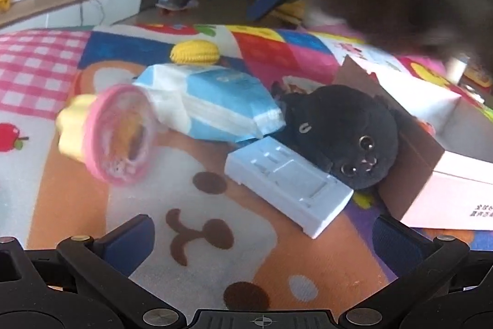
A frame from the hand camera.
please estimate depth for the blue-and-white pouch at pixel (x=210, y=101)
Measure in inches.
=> 8.8 in
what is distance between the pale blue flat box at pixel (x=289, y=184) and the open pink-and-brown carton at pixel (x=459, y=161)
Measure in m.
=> 0.123 m
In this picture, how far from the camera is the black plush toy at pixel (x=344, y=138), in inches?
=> 8.9 in
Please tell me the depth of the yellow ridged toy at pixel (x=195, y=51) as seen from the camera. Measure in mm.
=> 361 mm
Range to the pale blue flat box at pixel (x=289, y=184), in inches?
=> 8.5 in
